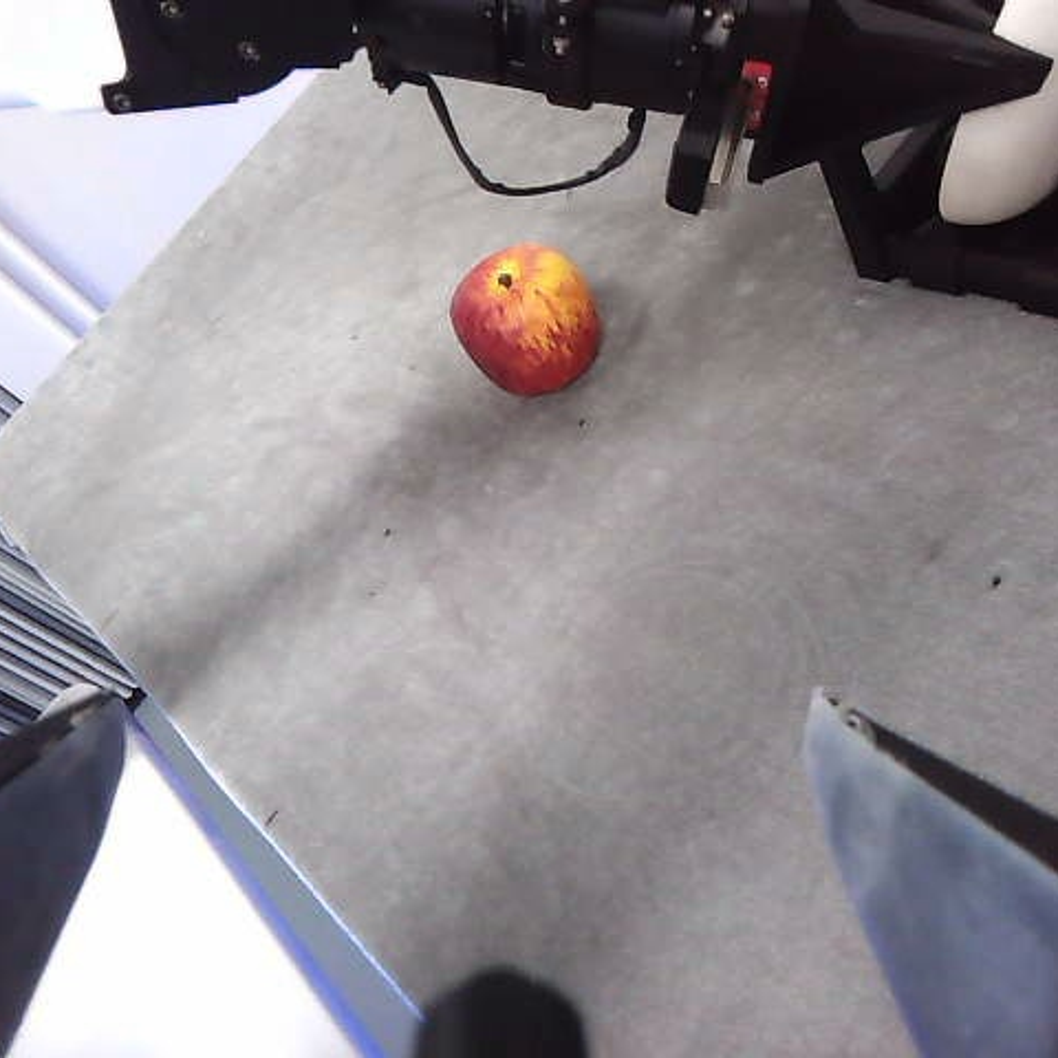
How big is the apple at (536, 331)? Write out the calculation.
True size: about 7.7 cm
Edges: (487, 257), (570, 382)
Apparent size = sqrt((570 - 487)^2 + (382 - 257)^2) = 150 px
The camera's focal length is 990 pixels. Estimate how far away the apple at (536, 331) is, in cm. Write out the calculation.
Distance from the camera = focal length * true size / apparent size = 990 * 7.7 / 150 = 50.8 cm
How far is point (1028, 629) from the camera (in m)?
0.343
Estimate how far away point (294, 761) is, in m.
0.483
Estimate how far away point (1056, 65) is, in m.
0.299
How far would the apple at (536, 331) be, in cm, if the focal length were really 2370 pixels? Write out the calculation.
Distance from the camera = focal length * true size / apparent size = 2370 * 7.7 / 150 = 121.7 cm
